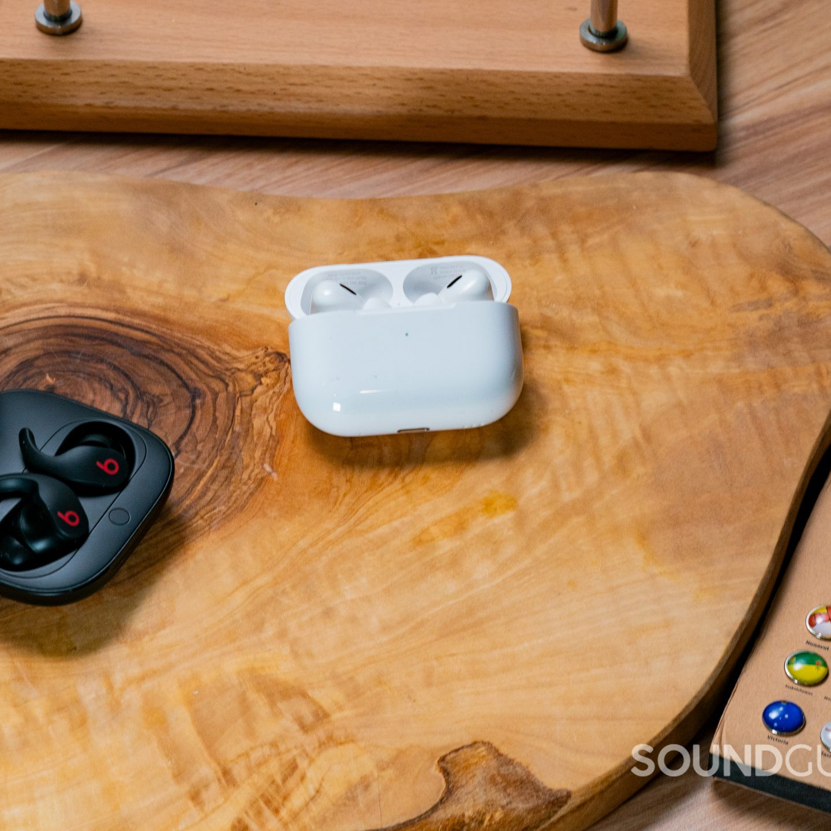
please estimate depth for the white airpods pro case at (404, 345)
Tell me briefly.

That's 47.8 cm.

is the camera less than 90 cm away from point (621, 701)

yes

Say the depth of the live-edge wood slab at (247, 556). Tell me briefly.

About 47.0 cm.

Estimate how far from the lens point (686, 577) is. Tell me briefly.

46.1 cm or so.

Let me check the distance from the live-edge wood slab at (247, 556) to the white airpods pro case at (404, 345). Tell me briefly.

Around 7.0 cm, point to point.

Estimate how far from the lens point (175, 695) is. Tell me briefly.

Maybe 44.8 cm.

